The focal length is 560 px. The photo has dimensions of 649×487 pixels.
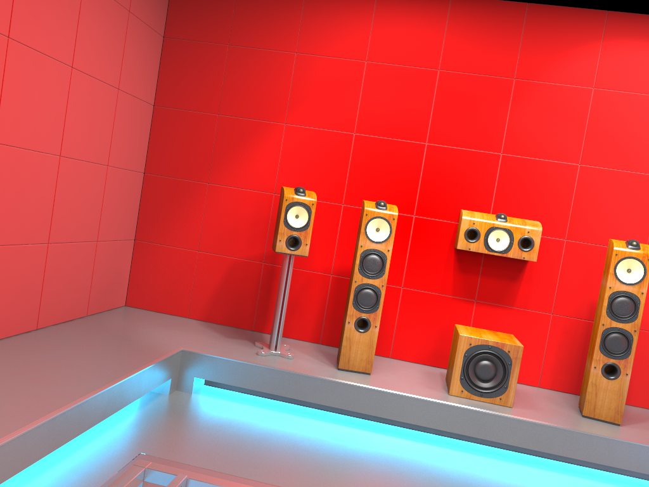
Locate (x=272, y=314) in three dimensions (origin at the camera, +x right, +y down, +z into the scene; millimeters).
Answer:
(-375, 507, 4029)

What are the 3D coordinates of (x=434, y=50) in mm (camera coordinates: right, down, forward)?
(744, -1306, 3804)

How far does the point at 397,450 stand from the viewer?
2.96 meters

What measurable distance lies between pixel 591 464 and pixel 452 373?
906 millimetres

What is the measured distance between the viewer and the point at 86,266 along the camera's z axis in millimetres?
3615

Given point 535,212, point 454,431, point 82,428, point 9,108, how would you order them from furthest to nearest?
point 535,212 → point 454,431 → point 9,108 → point 82,428

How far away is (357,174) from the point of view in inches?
154

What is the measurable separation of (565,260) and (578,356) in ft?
2.09

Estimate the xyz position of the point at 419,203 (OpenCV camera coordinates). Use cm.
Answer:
(65, -28, 385)

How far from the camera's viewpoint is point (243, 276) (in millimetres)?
4056

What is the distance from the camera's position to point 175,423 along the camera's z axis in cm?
285

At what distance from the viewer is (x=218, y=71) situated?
13.3 ft

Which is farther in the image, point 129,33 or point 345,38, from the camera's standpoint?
point 345,38

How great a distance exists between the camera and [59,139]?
10.3ft

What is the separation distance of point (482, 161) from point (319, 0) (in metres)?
1.59

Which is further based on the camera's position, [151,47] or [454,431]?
[151,47]

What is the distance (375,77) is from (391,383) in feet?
6.71

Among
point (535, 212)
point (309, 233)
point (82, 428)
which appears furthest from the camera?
point (535, 212)

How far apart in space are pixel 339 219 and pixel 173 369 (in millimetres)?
1494

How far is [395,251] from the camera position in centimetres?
388

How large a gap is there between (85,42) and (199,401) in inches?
84.9

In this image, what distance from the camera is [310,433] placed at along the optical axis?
3.00 m

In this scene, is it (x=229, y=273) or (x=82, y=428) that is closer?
(x=82, y=428)
